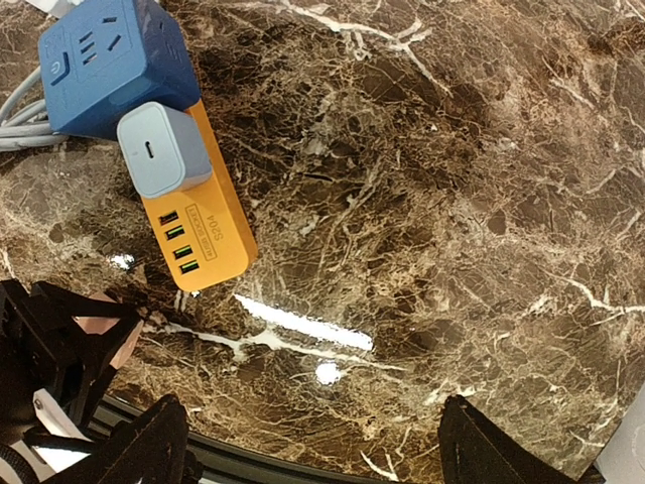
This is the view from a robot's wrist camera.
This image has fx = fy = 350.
[request] Suppose a depth sensor read the orange power strip as exactly as far away as the blue cube seen at (115, 55), and the reading for the blue cube seen at (115, 55) was accurate. Was the reading for the orange power strip too low or too high?
[reply] Too low
[request] If an object sitting exactly at the photo's centre swapped places with the orange power strip, which way would that object move, left or right?
[reply] Left
[request] If the gripper traveled in a straight line from the camera to each object, which trip would be shorter, the blue cube seen at (115, 55) or the orange power strip?
[reply] The blue cube
[request] Which of left or right would make the claim 'the plug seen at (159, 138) isn't on the gripper's ___' the truth, judging by the camera view?
[reply] Right
[request] If the photo were flipped vertically, which side would the orange power strip be on, left or right?
[reply] Left
[request] Sweeping your gaze down the frame from its upper edge, which would you notice first, the blue cube seen at (115, 55) or the plug?
[reply] The blue cube
